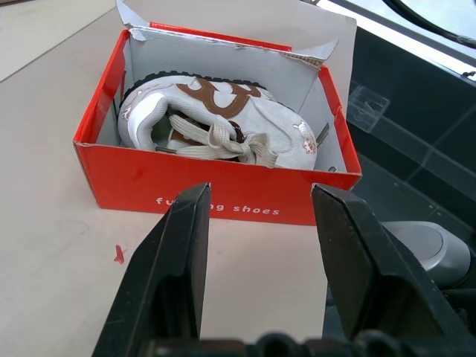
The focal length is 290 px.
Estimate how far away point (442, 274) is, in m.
0.329
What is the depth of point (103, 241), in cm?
22.4
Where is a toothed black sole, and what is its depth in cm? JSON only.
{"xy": [161, 74], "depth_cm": 26.2}
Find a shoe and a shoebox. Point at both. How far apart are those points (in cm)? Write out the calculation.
Shoe: pixel (220, 119), depth ≈ 21.8 cm
Shoebox: pixel (121, 172), depth ≈ 20.5 cm
Difference across the image ≈ 7.9 cm
Depth difference = 21.8 − 20.5 = 1.3 cm
Straight-line distance = √(difference across the image² + depth difference²) = √(7.9² + 1.3²) = 8.0 cm
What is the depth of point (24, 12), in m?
0.388
